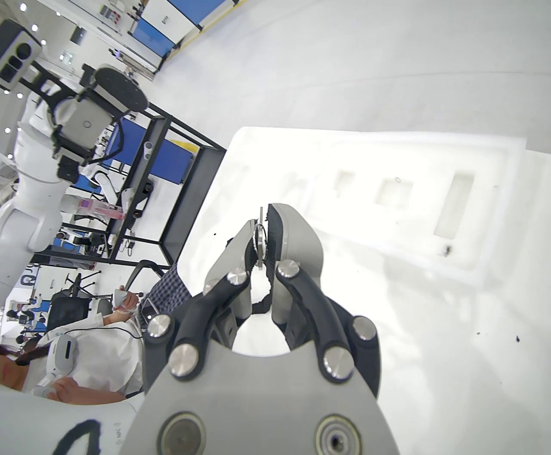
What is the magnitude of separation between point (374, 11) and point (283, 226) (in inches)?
74.74

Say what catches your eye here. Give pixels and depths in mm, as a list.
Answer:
- key (259, 237): 110 mm

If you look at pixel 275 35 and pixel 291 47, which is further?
pixel 275 35

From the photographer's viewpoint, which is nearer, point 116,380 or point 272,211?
point 272,211

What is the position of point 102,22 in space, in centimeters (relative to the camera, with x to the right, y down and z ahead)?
(-352.6, -415.3, 387.1)

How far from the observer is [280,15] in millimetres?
1992

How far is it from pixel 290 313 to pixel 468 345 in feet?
1.099

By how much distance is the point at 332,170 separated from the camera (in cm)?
42.5

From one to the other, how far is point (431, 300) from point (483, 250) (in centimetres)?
10.0

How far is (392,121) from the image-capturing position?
100.1 cm

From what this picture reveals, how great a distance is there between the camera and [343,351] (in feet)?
0.199

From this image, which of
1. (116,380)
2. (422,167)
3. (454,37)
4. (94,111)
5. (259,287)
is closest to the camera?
(94,111)

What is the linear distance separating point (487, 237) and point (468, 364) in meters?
0.172

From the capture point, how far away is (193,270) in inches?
27.88

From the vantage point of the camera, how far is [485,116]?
749 millimetres

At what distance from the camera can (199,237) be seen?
74.0 centimetres

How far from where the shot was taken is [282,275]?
84 millimetres

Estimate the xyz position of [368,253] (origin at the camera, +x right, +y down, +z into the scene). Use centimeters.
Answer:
(18.0, 6.4, 36.7)
